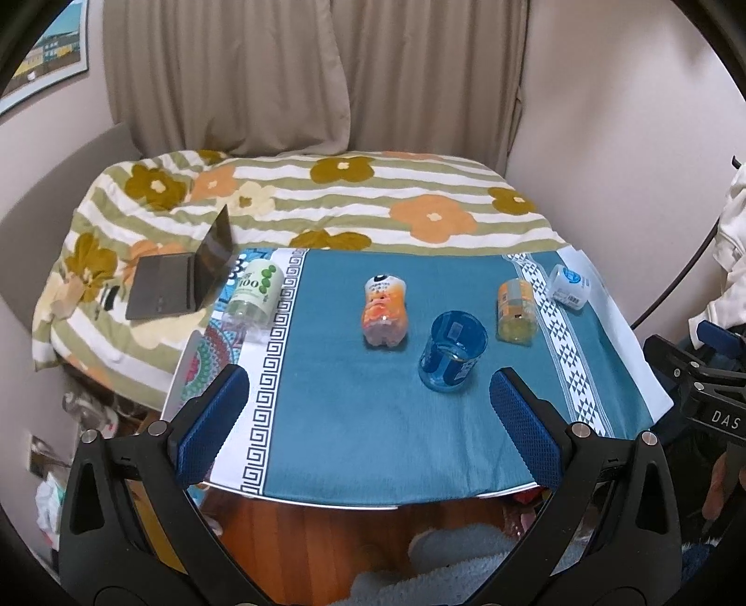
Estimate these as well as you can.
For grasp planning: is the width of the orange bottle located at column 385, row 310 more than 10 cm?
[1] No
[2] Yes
[1] No
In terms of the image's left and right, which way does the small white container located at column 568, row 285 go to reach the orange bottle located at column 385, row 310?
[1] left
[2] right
[1] left
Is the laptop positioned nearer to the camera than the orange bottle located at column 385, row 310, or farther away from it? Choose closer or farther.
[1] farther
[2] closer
[1] farther
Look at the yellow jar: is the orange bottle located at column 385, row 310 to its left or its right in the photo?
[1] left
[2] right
[1] left
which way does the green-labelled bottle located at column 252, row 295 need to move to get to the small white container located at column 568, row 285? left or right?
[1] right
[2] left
[1] right
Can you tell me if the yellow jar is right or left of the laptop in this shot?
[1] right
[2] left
[1] right
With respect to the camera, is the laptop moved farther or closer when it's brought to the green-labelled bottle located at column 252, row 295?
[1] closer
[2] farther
[1] closer
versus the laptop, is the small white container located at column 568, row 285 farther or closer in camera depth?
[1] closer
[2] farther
[1] closer
